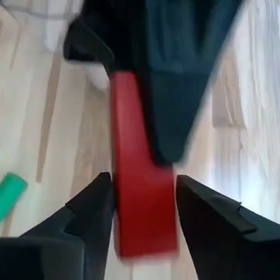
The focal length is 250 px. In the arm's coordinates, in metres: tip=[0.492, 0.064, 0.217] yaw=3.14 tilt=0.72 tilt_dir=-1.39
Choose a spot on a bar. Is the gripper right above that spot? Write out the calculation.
Bar: pixel (141, 187)
Where the gripper would land: (146, 185)
Error right in the picture ≈ -0.002 m
Error up in the picture ≈ -0.002 m
Picture right, in the arm's axes = (cos(yaw), sin(yaw)) = (cos(3.14), sin(3.14)) = (-1.000, 0.002)
Picture up, in the arm's axes = (-sin(yaw), cos(yaw)) = (-0.002, -1.000)
Move = error right × picture right + error up × picture up = -0.002 × (-1.000, 0.002) + (-0.002) × (-0.002, -1.000) = (0.002, 0.002) m
Goal = tip + move = (0.492, 0.064) + (0.002, 0.002) = (0.494, 0.066) m
Distance to move = √(0.002² + 0.002²) = 0.003 m
Lined up (within 0.02 m)? 0.003 < 0.02, so yes
